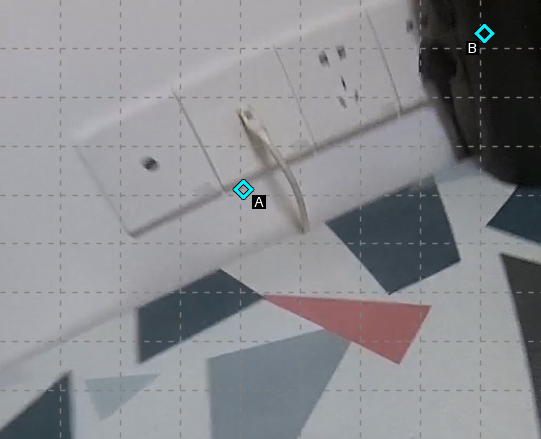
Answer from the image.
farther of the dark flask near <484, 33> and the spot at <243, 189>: spot at <243, 189>
